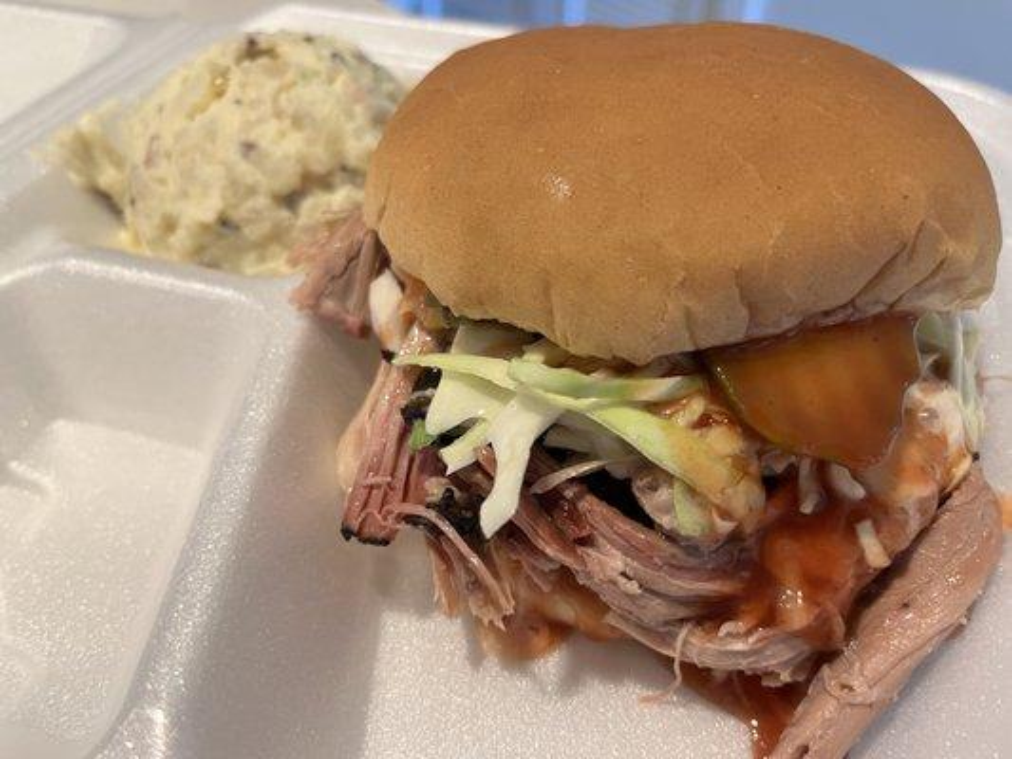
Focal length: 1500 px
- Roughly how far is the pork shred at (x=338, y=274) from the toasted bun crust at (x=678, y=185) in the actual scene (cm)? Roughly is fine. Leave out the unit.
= 9
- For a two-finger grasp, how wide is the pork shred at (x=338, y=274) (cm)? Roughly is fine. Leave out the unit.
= 2
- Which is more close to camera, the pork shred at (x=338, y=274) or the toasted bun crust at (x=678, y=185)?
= toasted bun crust
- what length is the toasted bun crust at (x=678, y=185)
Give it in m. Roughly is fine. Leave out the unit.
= 0.11
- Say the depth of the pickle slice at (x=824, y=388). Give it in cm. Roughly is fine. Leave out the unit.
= 25
